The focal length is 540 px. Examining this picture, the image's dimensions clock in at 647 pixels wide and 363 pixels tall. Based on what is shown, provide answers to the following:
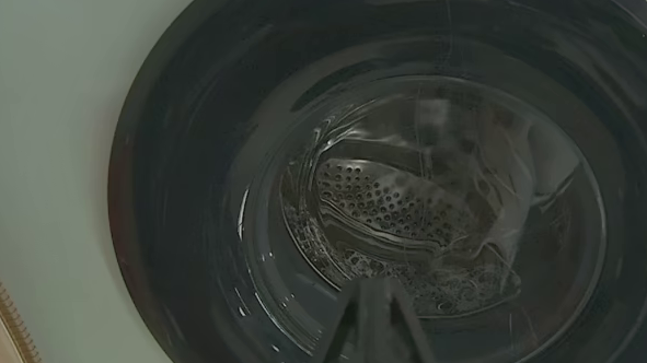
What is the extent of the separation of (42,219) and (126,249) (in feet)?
0.347

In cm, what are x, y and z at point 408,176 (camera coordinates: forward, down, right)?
(46.3, -0.4, 7.5)

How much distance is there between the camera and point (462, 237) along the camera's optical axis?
0.470m

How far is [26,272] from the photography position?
1.685 feet

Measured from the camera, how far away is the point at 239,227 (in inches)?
17.97

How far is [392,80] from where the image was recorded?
406mm

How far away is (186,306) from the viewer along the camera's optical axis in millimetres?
455

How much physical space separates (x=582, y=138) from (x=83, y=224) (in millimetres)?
412

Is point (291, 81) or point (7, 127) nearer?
point (291, 81)

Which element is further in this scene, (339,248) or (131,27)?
(339,248)

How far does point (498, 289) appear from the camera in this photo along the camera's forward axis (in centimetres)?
46.9

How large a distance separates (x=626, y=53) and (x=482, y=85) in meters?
0.093

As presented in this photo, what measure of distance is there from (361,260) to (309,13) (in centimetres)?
23.0

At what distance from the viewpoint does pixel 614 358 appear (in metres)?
0.417

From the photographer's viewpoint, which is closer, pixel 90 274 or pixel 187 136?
pixel 187 136

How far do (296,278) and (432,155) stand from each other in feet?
0.566

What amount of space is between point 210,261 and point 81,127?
0.473 feet

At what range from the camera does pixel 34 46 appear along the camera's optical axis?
42.6 centimetres

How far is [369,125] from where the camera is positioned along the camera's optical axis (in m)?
0.444

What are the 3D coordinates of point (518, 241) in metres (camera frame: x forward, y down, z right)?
(0.447, 0.051, 0.169)

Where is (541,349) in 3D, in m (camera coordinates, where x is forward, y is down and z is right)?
(0.452, 0.151, 0.198)
